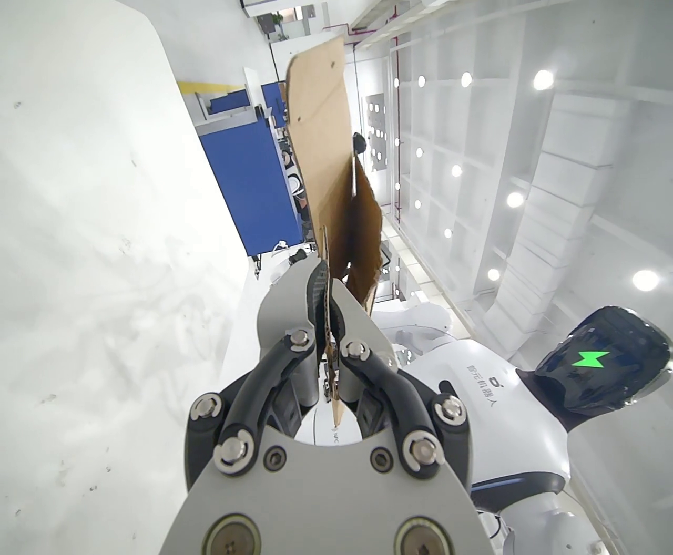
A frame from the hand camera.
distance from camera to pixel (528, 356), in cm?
Approximately 438.0 centimetres.
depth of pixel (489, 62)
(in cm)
About 387.3 centimetres from the camera.
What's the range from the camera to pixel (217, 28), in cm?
Pixel (217, 28) sits about 322.1 centimetres away.
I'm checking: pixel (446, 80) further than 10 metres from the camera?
Nope
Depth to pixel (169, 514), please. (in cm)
Roughly 27.5 centimetres.
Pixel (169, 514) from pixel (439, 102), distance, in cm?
About 697.9 centimetres apart.
